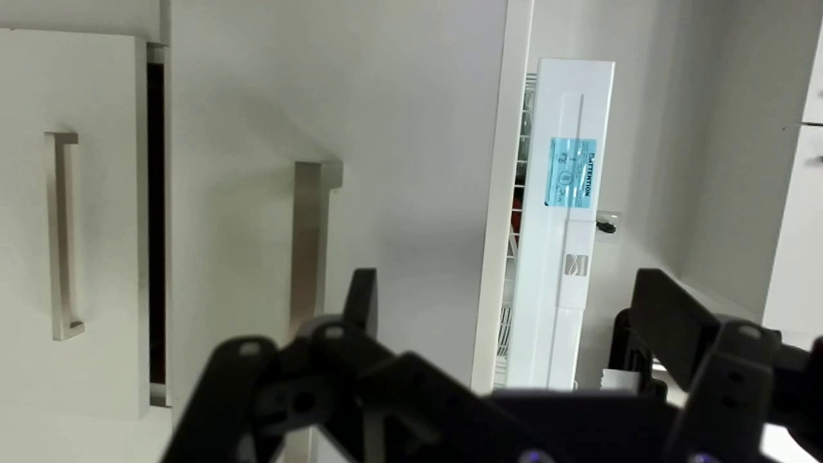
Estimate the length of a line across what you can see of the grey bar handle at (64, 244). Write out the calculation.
Physical size ≈ 25.8 cm
Edges: (61, 132), (68, 338)
Size in the image = sqrt((68 - 61)^2 + (338 - 132)^2) = 206 px
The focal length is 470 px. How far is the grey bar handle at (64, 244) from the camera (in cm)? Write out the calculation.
Depth = focal length * physical size / size in the image = 470 * 25.8 / 206 = 58.9 cm
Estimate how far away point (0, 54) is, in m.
0.57
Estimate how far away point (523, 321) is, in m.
0.71
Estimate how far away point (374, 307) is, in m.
0.14
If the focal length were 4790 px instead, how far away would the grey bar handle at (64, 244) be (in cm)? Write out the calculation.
Depth = focal length * physical size / size in the image = 4790 * 25.8 / 206 = 599.9 cm
